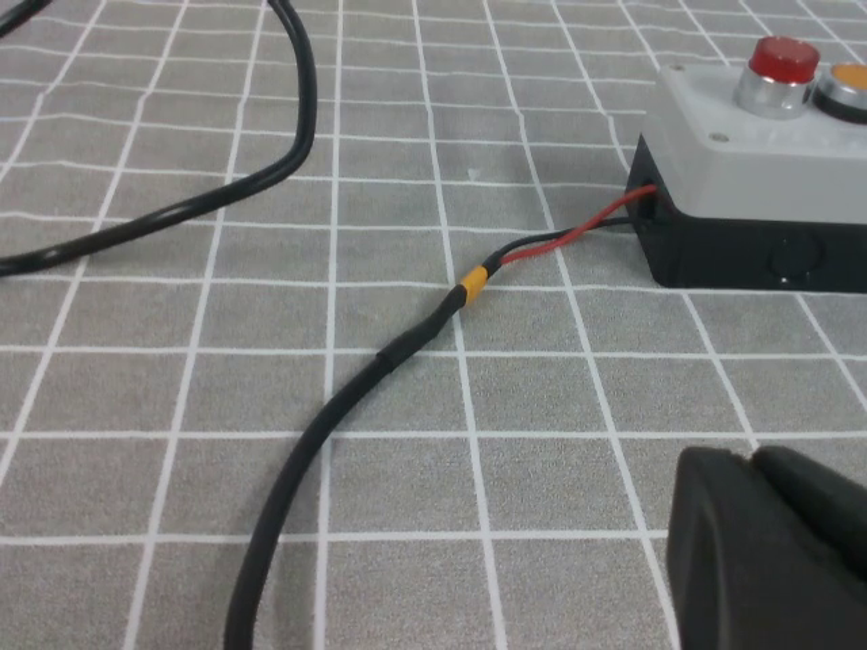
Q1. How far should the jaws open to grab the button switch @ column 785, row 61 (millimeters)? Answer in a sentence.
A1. The estimated width of the button switch @ column 785, row 61 is 25 mm.

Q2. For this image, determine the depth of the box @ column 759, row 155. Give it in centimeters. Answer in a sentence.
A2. The distance from the camera to the box @ column 759, row 155 is 29.9 cm.

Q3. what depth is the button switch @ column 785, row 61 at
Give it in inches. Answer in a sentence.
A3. The distance between the lens and the button switch @ column 785, row 61 is 12.0 in.

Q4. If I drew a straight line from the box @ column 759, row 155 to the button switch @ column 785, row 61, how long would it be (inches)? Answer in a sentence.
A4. The button switch @ column 785, row 61 lies at a distance from the box @ column 759, row 155 of about 1.5 in.

